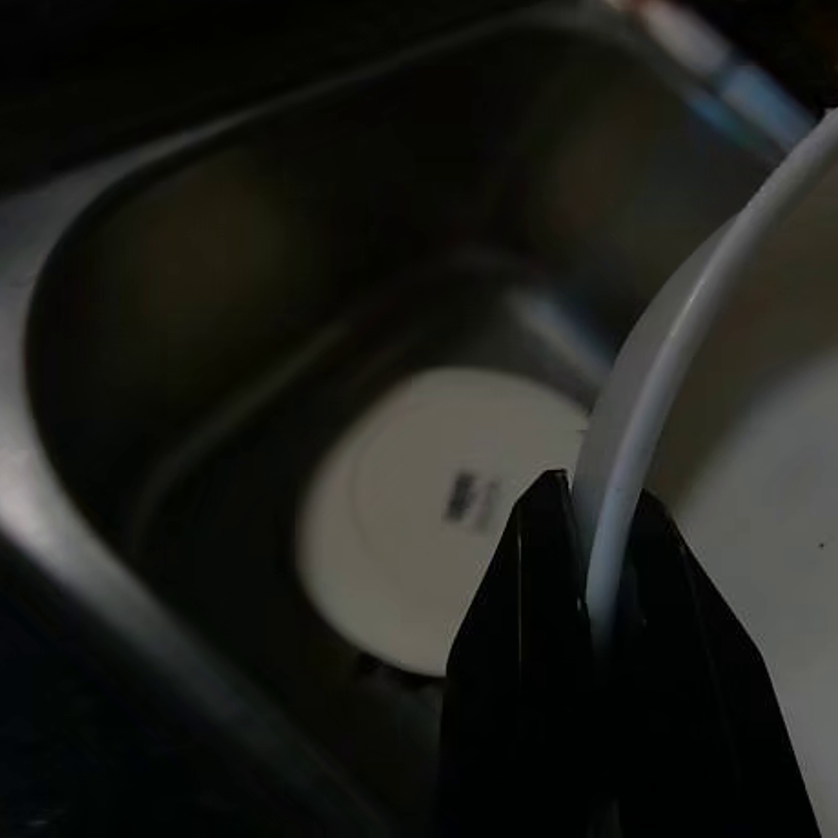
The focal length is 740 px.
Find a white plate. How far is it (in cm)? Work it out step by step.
Location: (423, 507)
Edge pixels: (342, 634), (500, 372)
Apparent size = √((500 − 342)² + (634 − 372)²) = 306 px
True size ≈ 15.8 cm
Depth = focal length × true size / apparent size = 740 × 15.8 / 306 = 38.2 cm
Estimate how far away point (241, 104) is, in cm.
25.0
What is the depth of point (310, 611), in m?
0.339
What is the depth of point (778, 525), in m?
0.133
